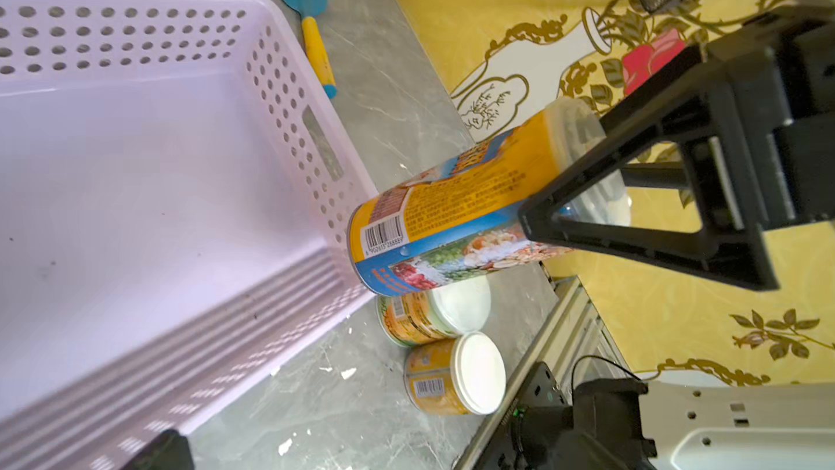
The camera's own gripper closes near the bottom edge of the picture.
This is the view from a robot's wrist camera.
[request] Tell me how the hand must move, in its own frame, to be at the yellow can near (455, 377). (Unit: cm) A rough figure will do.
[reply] 8 cm right; 17 cm down; 19 cm forward.
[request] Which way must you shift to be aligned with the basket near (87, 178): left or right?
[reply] Left.
